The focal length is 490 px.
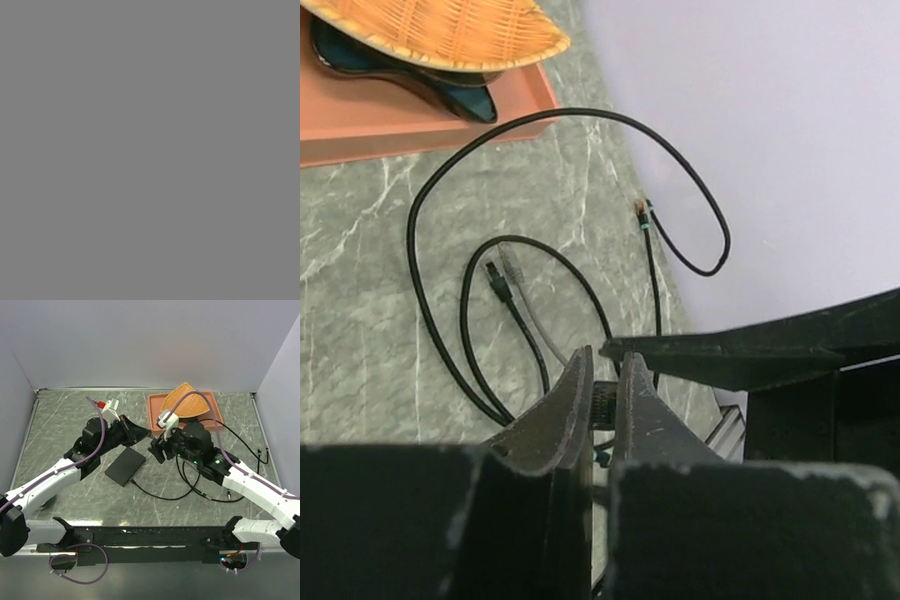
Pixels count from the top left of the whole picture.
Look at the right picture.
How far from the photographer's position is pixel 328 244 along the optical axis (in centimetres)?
35.8

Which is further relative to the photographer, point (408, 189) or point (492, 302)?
point (492, 302)

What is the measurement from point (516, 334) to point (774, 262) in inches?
15.99

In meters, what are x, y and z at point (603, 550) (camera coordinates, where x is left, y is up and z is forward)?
(0.000, -0.032, 0.062)

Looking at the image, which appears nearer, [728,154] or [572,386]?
[572,386]

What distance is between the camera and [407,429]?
36.6cm

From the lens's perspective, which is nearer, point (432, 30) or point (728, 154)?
point (432, 30)

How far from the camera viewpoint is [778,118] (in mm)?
636

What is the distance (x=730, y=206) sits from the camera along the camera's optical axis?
2.308ft

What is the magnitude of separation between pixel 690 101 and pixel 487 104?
1.203 feet

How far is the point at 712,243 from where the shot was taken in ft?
2.408

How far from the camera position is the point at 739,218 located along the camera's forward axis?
2.300ft

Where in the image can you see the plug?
(599,403)

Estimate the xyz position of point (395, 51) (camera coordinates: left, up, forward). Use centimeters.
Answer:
(13.6, 16.5, 33.4)

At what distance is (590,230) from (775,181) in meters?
0.272

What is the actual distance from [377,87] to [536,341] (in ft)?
0.822

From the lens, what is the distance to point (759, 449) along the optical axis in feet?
0.660

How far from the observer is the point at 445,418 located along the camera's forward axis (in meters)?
0.393
